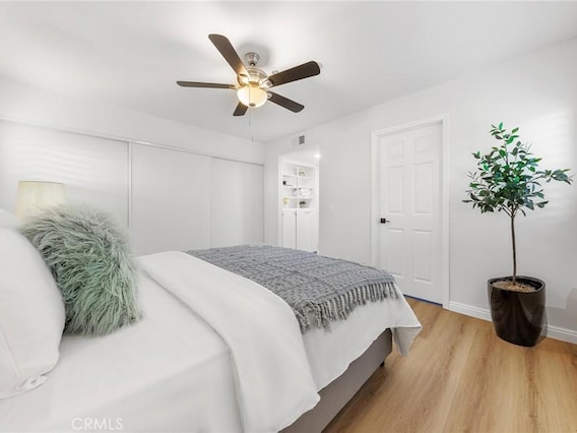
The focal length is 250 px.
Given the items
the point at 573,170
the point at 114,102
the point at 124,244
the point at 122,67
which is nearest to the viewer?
the point at 124,244

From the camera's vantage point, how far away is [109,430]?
0.56m

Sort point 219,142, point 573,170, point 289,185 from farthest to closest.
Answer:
point 289,185, point 219,142, point 573,170

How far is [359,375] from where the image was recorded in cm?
140

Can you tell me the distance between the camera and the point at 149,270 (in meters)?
1.46

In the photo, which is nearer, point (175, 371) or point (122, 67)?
point (175, 371)

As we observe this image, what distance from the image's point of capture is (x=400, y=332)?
5.46 ft

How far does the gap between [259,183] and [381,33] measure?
137 inches

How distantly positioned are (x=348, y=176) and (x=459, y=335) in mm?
2222

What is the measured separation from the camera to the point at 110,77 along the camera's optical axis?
258 centimetres

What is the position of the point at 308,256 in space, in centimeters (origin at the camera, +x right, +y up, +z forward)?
(16, -32, 202)

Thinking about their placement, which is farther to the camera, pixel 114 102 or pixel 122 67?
pixel 114 102

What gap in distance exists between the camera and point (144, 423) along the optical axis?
1.99 ft

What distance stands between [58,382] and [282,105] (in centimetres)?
240

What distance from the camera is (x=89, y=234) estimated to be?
898mm

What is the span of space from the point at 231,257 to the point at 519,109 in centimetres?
284

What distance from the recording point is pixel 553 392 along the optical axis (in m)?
1.47

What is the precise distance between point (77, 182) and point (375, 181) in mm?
3767

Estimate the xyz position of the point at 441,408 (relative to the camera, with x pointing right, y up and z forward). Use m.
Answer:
(0.83, -1.04, 1.37)

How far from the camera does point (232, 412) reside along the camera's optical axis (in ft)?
2.52

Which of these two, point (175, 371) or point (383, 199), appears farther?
point (383, 199)

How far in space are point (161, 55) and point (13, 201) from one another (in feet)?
7.64

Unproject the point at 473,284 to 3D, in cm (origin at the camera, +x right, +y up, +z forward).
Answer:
(184, -67, 249)
